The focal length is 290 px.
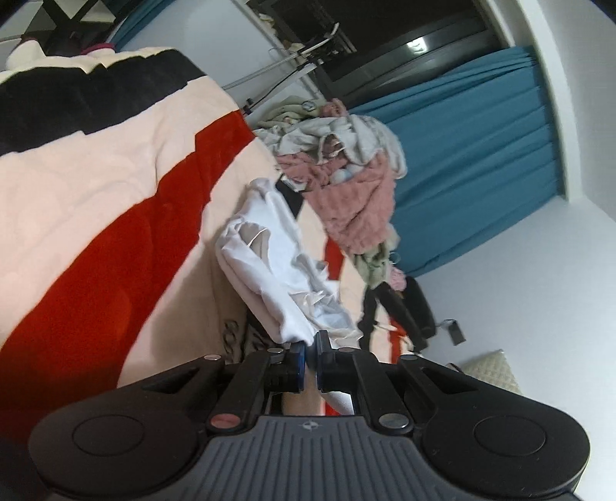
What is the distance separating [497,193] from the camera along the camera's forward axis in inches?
73.74

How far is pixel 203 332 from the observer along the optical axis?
274mm

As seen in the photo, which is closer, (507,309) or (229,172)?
(229,172)

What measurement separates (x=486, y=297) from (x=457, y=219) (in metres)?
0.639

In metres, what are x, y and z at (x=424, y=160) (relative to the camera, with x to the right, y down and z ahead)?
(0.751, -0.722, 1.735)

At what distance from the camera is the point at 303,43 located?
1.364 m

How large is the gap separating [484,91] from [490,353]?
1692mm

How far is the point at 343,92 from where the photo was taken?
160.9cm

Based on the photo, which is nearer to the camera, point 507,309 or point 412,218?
point 507,309

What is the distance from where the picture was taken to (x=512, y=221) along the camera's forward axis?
6.548 ft

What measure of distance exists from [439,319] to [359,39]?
201.5 centimetres

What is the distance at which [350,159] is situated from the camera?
1.267 meters

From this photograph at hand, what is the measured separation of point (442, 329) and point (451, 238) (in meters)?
0.744

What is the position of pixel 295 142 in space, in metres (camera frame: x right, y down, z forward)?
(-0.079, -0.574, 1.233)

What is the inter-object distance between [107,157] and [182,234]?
4.90 inches

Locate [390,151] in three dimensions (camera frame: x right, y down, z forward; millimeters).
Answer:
(400, -603, 1364)

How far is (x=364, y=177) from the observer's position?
124.3 centimetres

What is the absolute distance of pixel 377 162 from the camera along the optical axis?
126.1cm

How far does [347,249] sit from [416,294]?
0.930 metres

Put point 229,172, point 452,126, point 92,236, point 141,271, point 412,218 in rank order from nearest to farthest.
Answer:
point 92,236
point 141,271
point 229,172
point 452,126
point 412,218

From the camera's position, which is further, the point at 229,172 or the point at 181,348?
the point at 229,172

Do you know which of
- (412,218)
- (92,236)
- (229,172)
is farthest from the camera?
(412,218)

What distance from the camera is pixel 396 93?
1.425 m
